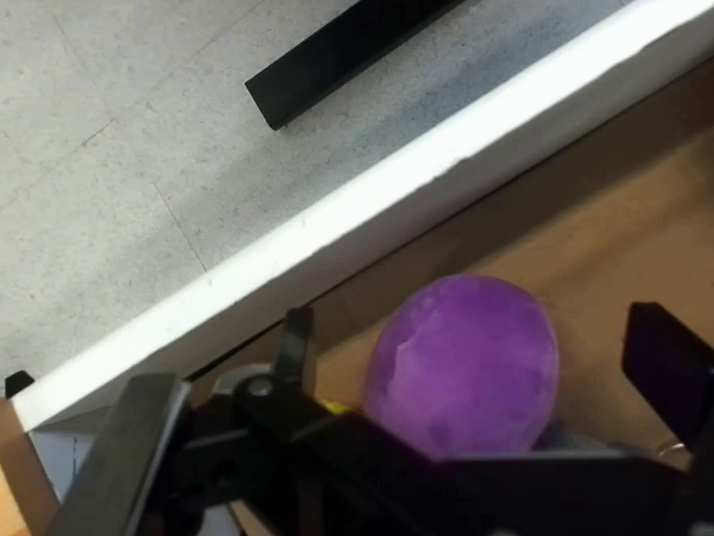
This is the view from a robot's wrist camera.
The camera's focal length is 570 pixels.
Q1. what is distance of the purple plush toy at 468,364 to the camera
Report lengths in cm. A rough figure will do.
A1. Maybe 16 cm.

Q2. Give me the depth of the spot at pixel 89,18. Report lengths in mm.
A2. About 823 mm from the camera.

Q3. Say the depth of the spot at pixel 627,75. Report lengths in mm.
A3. It's about 154 mm away.

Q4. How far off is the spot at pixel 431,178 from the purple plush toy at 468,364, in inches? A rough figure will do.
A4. Just about 2 in.

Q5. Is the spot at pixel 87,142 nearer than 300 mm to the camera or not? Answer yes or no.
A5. no

